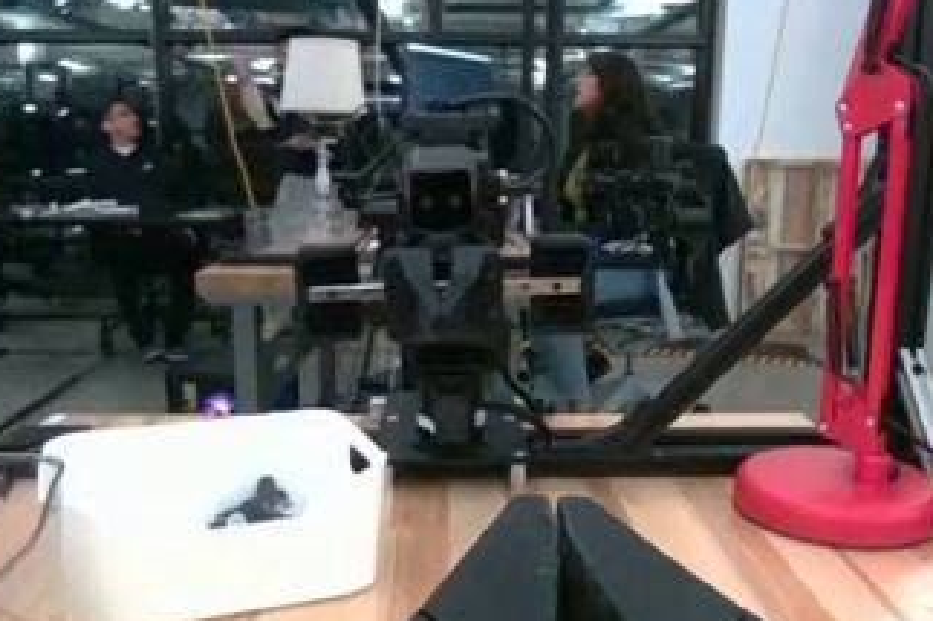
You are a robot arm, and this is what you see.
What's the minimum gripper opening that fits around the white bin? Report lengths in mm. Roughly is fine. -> 178 millimeters
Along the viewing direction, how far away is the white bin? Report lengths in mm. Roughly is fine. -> 513 millimeters
